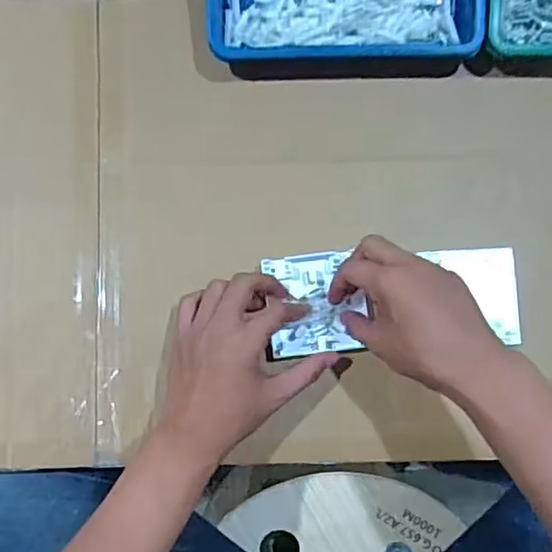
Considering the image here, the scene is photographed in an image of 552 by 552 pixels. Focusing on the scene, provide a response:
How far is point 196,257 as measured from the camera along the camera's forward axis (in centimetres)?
57.4

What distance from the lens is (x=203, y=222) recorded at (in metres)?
0.584

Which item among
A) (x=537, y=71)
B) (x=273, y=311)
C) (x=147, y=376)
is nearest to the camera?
(x=273, y=311)

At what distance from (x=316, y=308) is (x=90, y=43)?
31.2cm

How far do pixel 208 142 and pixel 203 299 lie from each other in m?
0.167

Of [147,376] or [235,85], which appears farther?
[235,85]

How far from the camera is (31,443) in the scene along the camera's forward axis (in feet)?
1.695

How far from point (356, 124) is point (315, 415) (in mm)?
283

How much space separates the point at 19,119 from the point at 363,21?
315mm

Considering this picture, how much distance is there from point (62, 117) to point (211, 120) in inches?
5.21

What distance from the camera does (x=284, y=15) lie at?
558 millimetres

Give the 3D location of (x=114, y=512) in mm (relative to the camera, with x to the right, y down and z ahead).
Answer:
(-112, 164, 417)

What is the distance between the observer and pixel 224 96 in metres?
0.593

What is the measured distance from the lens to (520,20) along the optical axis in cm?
57.2

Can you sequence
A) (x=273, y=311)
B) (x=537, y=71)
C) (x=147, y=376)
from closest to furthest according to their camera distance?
(x=273, y=311) → (x=147, y=376) → (x=537, y=71)

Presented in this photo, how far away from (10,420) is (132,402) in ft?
0.341

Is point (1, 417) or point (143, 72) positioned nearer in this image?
point (1, 417)

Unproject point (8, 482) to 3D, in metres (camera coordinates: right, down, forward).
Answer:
(-0.231, 0.179, 0.520)

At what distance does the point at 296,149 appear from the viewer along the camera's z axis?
615 millimetres

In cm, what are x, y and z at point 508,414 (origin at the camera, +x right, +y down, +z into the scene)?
(15.3, 9.2, 40.3)

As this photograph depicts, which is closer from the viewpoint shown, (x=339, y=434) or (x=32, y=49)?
(x=339, y=434)

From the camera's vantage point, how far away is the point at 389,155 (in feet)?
2.017

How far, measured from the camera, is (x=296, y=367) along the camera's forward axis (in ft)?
1.622
